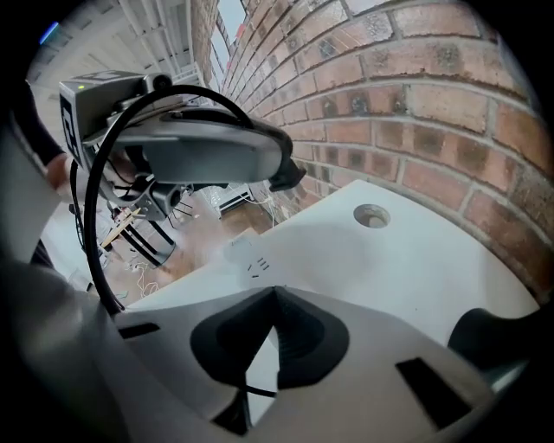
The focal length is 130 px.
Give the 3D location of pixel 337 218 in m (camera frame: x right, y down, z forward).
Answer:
(0.096, -0.003, 0.192)

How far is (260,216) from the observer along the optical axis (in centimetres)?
155.6

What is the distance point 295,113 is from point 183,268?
165.9cm

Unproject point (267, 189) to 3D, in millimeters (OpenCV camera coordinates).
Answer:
(-59, -240, 972)

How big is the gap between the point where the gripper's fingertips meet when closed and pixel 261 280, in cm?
1.9

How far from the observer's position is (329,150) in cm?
29.5

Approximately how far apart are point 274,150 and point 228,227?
5.334 feet

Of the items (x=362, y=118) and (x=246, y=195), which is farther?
(x=246, y=195)

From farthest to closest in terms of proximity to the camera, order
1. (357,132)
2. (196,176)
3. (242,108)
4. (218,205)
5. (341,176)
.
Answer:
(218,205) → (242,108) → (341,176) → (357,132) → (196,176)

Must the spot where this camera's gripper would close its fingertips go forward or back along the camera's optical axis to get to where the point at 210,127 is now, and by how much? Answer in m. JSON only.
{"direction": "back", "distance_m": 0.045}

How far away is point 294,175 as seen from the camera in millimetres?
93

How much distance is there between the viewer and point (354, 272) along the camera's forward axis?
4.87 inches

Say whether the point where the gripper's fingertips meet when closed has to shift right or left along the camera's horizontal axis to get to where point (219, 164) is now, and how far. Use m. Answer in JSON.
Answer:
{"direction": "left", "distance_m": 0.027}

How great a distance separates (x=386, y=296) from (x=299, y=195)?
506 mm

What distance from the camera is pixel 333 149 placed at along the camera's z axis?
0.28m

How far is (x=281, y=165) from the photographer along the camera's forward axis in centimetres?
8.4

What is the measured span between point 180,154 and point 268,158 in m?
0.05

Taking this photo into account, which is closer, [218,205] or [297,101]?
[297,101]

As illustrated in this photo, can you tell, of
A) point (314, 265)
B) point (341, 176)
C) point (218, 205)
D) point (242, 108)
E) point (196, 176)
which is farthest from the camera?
point (218, 205)

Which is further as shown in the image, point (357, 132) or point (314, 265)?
point (357, 132)

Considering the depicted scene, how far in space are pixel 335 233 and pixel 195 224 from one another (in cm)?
220.3

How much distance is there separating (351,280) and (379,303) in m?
0.04

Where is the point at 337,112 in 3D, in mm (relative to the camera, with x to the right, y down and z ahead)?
(129, -226, 212)

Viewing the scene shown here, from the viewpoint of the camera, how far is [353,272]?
124mm

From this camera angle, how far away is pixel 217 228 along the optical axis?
162.7cm

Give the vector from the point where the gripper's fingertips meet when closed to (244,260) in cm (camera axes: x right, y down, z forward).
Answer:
(-2.9, -0.6, 3.8)

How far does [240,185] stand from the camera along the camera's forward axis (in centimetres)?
202.0
